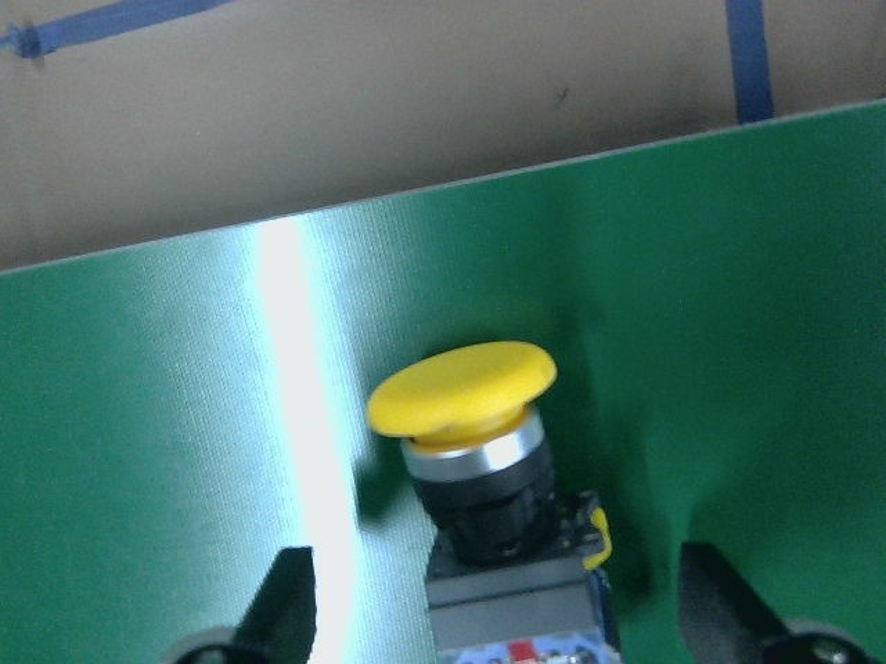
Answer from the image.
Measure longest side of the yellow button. 4.2 cm
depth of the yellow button 13.1 cm
